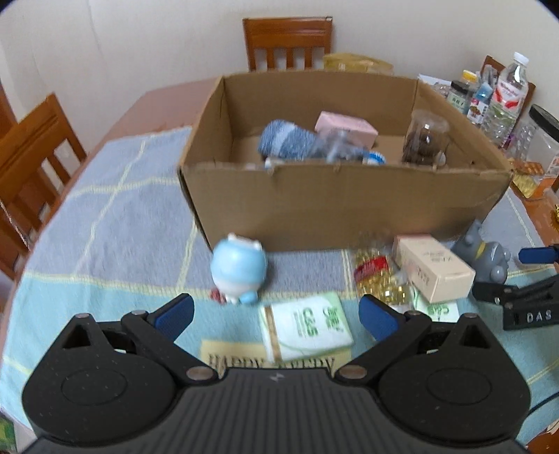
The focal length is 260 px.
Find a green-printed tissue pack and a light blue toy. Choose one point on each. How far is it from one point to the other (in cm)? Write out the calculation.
Green-printed tissue pack: pixel (307, 328), depth ≈ 17.9 cm
Light blue toy: pixel (237, 269), depth ≈ 19.4 cm
Difference across the image ≈ 6.7 cm
Depth difference = 19.4 - 17.9 = 1.5 cm
Total distance = √(difference across the image² + depth difference²) = √(6.7² + 1.5²) = 6.9 cm
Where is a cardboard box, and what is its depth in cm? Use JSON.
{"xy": [332, 202], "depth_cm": 18.3}
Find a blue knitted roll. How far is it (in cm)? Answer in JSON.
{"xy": [287, 139], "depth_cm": 29.9}
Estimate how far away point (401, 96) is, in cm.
31.2
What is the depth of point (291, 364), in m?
0.18
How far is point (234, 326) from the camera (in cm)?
20.3
